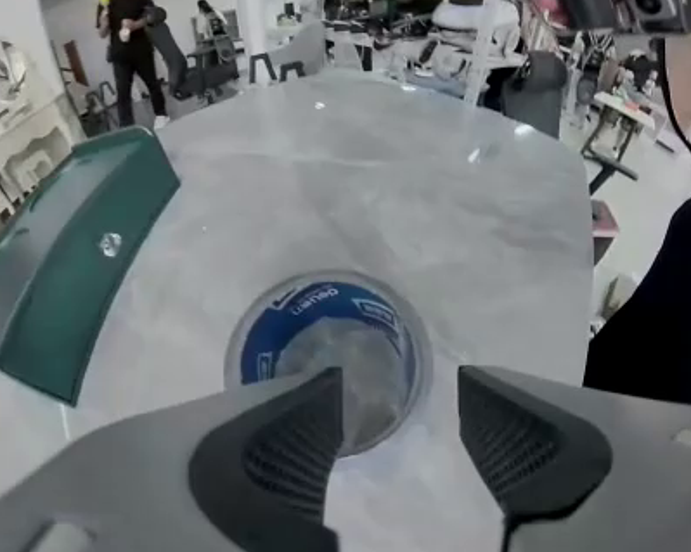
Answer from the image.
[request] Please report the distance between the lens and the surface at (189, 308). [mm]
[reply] That's 215 mm.
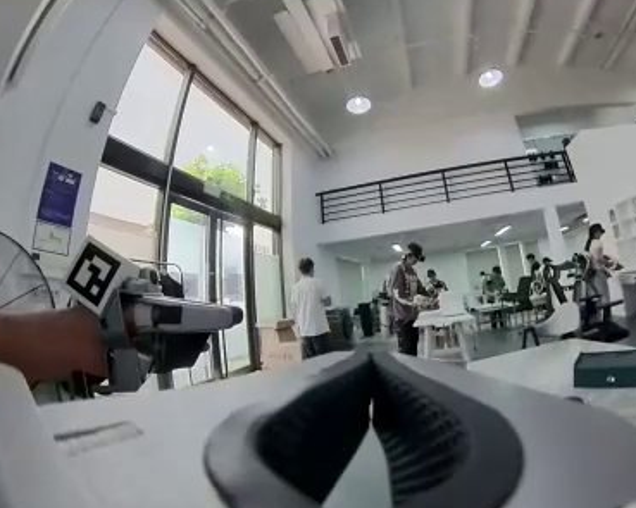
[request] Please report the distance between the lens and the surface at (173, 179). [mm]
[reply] That's 3122 mm.
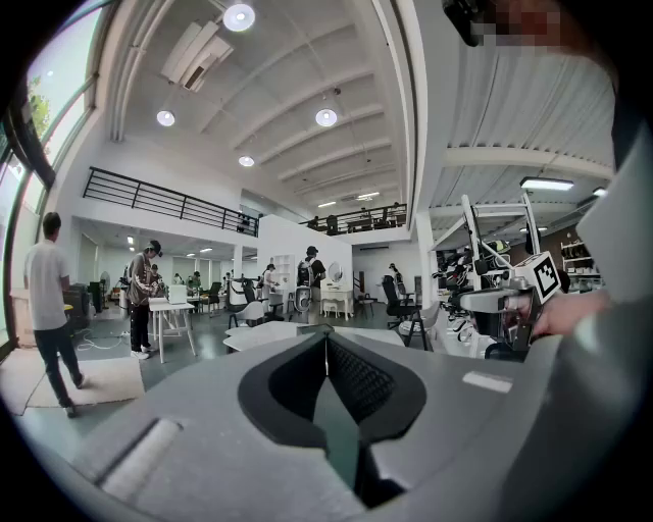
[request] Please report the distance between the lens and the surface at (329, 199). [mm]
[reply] That's 9576 mm.
